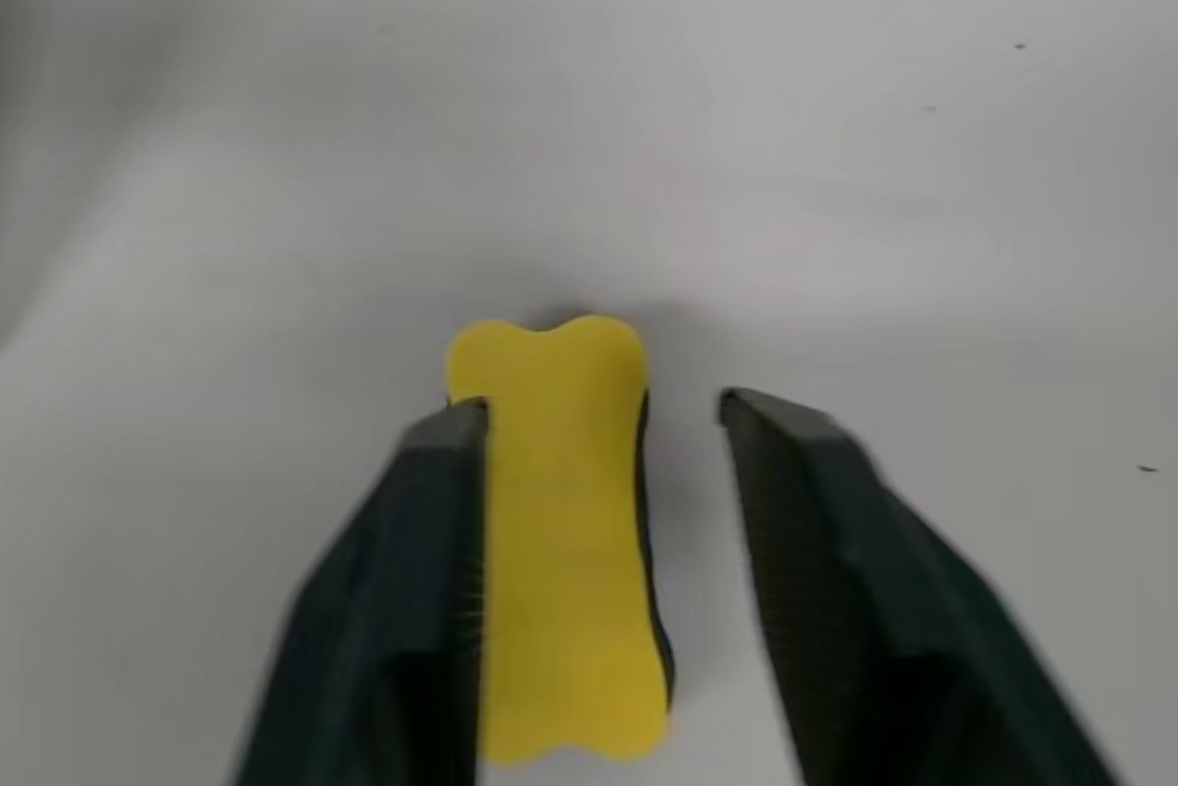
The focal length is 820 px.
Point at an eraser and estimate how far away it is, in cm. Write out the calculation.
Location: (561, 561)
Opposite edges: (544, 330), (576, 748)
Span in the image = √((576 - 544)² + (748 - 330)²) = 419 px
Actual span ≈ 5.8 cm
Depth = focal length × actual span / span in the image = 820 × 5.8 / 419 = 11.4 cm
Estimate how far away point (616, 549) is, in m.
0.112
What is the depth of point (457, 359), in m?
0.118
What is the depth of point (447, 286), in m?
0.145
